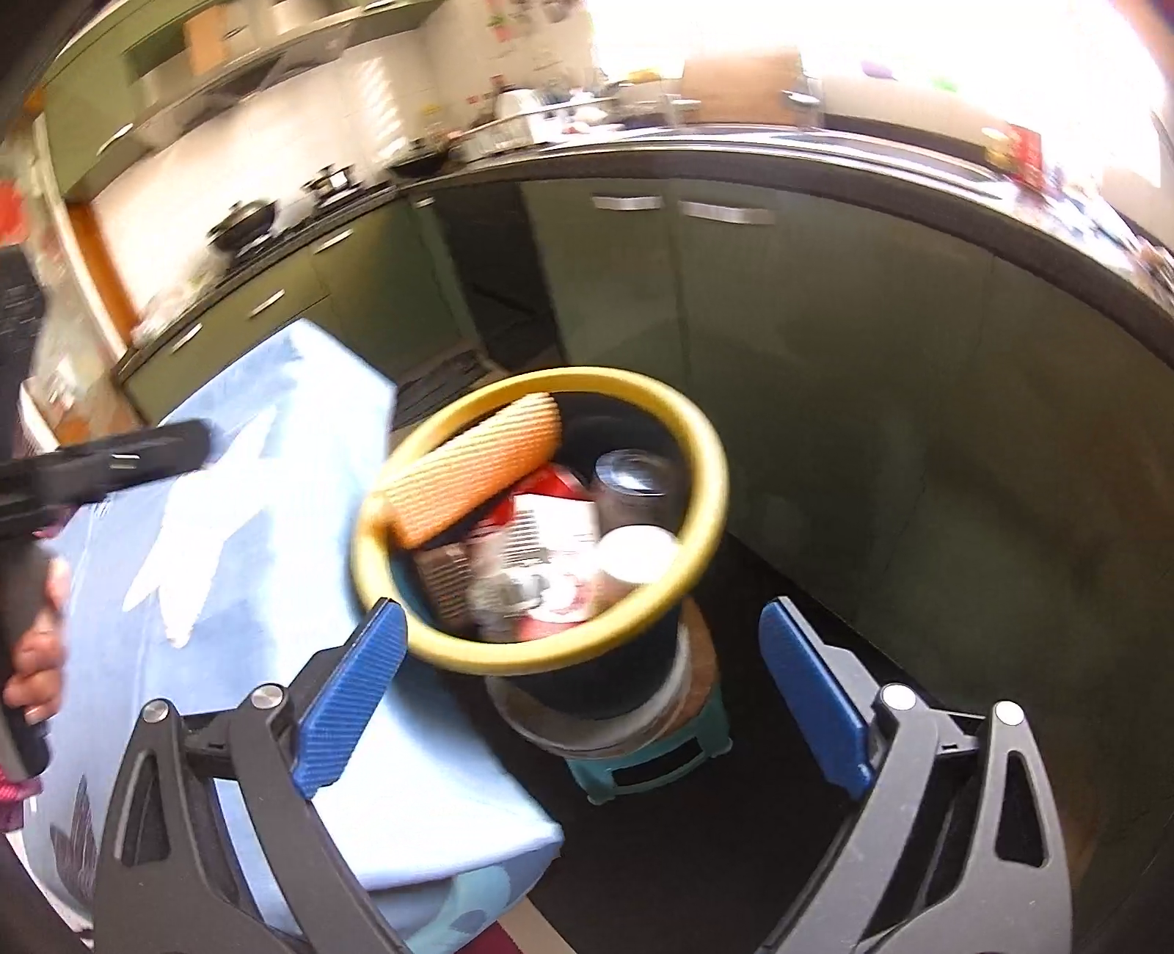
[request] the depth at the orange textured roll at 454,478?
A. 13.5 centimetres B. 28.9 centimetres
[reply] B
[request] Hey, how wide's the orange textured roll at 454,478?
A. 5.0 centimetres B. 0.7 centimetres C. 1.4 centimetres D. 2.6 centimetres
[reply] A
